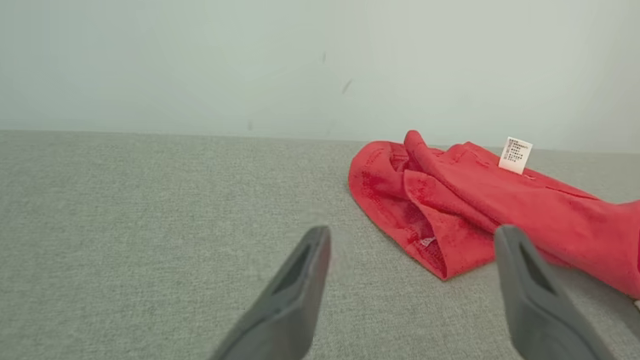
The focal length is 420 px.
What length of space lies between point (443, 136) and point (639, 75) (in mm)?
373

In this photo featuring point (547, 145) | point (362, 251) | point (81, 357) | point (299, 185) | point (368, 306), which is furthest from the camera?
point (547, 145)

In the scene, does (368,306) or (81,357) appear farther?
(368,306)

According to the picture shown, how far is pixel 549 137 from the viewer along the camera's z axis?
0.664m

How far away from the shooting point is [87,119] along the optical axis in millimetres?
540

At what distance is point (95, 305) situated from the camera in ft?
0.699

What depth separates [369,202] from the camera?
0.983ft

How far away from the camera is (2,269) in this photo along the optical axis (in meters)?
0.229

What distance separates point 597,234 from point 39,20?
55.1 cm

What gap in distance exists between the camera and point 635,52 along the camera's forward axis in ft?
1.986

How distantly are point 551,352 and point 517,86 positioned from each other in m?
0.628

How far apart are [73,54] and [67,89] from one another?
0.043m

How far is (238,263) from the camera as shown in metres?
0.242

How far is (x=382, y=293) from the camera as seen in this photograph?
0.751 ft

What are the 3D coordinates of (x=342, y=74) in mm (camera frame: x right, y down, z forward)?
(30, -138, 556)

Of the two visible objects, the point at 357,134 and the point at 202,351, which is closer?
the point at 202,351

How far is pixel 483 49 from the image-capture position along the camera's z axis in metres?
0.566

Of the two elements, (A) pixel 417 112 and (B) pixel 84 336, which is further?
(A) pixel 417 112

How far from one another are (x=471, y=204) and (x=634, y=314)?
0.127m

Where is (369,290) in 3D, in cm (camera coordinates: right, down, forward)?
(2.7, 6.2, 23.1)

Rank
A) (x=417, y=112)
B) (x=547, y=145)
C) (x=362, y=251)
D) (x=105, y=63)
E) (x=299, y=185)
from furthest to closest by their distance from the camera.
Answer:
(x=547, y=145) → (x=417, y=112) → (x=105, y=63) → (x=299, y=185) → (x=362, y=251)

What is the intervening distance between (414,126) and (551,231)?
1.268ft

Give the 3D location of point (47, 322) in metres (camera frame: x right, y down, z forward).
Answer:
(-0.118, 0.063, 0.204)
